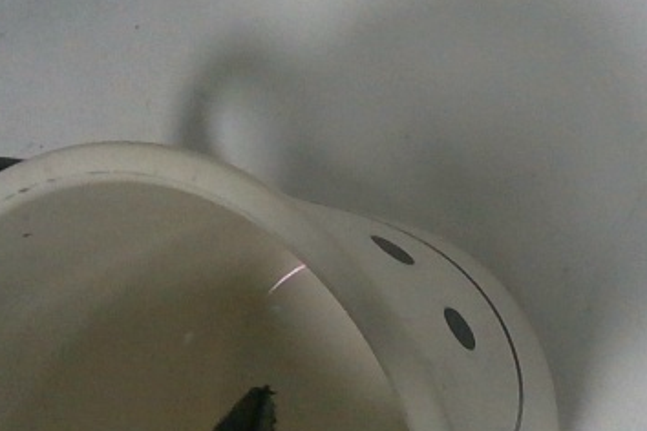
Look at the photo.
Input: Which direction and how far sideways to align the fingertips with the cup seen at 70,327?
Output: Something like 6.5 centimetres left.
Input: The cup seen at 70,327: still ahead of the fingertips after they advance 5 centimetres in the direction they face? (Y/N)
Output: N.
